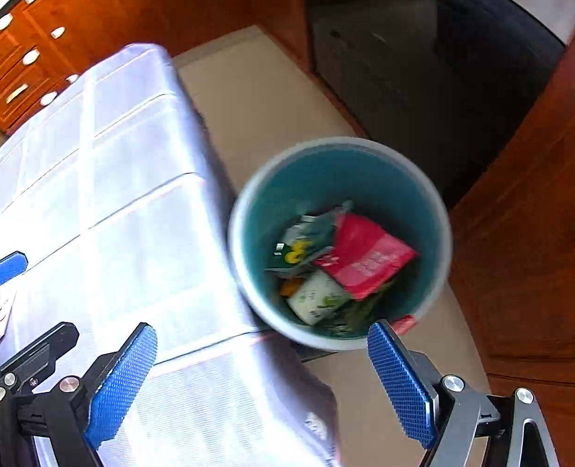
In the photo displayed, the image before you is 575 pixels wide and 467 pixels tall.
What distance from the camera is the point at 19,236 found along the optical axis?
263mm

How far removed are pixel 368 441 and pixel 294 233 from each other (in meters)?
0.570

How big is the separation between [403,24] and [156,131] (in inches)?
15.67

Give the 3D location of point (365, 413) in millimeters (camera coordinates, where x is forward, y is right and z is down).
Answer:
(582, 199, 433)

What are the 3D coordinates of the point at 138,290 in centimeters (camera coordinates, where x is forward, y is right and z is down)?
(21.9, -12.7, 4.8)

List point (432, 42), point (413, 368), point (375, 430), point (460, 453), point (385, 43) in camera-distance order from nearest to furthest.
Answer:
point (460, 453)
point (413, 368)
point (432, 42)
point (385, 43)
point (375, 430)

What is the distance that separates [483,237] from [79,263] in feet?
1.944

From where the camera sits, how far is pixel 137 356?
85 millimetres

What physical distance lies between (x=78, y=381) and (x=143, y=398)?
16.6 centimetres

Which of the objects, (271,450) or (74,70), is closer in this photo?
(271,450)

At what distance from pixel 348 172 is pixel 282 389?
10.19 inches

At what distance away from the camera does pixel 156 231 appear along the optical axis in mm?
238

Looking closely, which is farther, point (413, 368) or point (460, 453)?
point (413, 368)

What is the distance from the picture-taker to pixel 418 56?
0.357 meters

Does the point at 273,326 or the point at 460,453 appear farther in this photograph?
the point at 273,326

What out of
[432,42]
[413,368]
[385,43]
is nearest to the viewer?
[413,368]

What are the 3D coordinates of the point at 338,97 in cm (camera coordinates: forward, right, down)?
(74.9, 15.1, -38.9)

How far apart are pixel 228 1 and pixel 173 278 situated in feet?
3.721

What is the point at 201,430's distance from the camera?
17.3 cm

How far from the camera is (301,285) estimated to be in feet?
1.259

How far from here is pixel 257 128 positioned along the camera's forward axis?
0.823 metres

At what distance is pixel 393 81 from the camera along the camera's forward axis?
46.9 cm

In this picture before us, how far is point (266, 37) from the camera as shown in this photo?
0.980 meters
